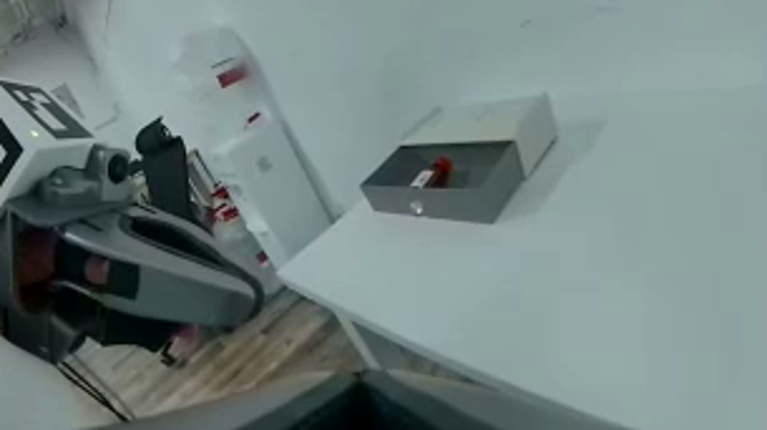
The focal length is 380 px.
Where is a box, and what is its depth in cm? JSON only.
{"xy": [496, 144], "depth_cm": 50.4}
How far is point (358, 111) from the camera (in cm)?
106.4
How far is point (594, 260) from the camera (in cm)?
33.3
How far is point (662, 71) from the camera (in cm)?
50.2
